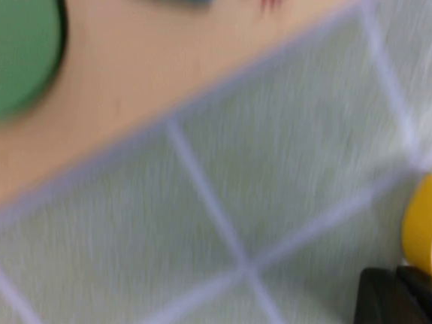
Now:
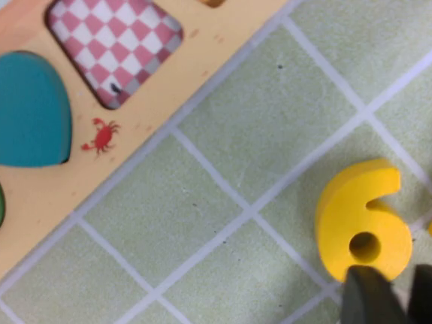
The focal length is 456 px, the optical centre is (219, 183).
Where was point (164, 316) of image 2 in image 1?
[249, 299]
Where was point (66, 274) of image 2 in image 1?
[119, 215]
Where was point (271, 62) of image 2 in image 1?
out of view
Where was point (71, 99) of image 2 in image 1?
out of view
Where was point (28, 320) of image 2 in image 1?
[26, 282]
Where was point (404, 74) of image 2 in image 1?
out of view
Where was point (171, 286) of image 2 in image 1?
[272, 257]
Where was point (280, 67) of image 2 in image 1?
out of view
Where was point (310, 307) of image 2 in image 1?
out of view
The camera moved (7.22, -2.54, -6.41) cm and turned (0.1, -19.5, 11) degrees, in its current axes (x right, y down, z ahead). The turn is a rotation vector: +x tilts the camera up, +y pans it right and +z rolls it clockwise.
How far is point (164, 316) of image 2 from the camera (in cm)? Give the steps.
In image 1: (249, 299)
Lens distortion: small
Without the rotation = (249, 299) rotated by (-0.1, 19.5, -11) degrees = (439, 286)
Shift in x = 439 - 164 = 275 px
Pixels from centre = 439 - 219 = 220 px
Depth = (focal length * move right - pixels from centre * move ahead) / shift = (456 * 7.22 - 220 * (-6.41)) / 275 = (3292.32 - (-1410.2)) / 275 = 4702.52 / 275 = 17.1 cm
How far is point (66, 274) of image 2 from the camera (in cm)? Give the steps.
In image 1: (119, 215)
Lens distortion: small
Without the rotation = (119, 215) rotated by (-0.1, 19.5, -11) degrees = (283, 219)
Shift in x = 283 - 66 = 217 px
Pixels from centre = 283 - 219 = 64 px
Depth = (focal length * move right - pixels from centre * move ahead) / shift = (456 * 7.22 - 64 * (-6.41)) / 217 = (3292.32 - (-410.24)) / 217 = 3702.56 / 217 = 17.1 cm
